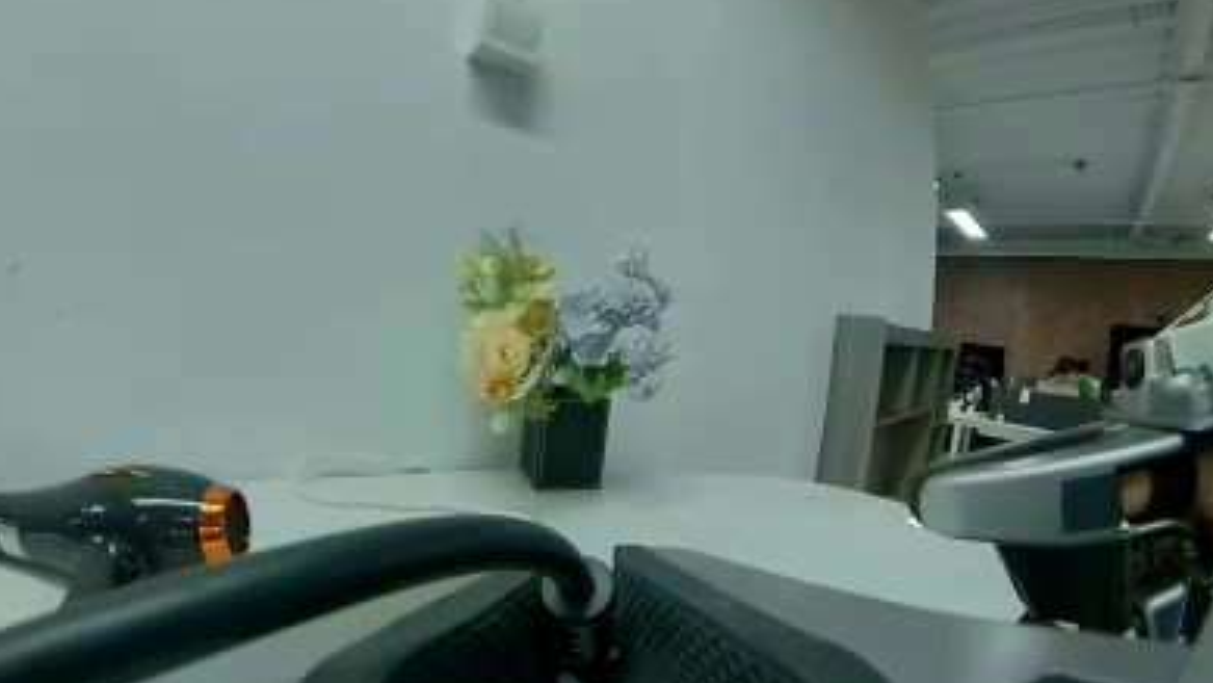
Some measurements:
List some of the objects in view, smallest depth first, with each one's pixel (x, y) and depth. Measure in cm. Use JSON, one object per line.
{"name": "flower arrangement in vase", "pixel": [550, 366], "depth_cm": 52.5}
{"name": "grey shelf unit", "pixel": [890, 388], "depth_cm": 126.1}

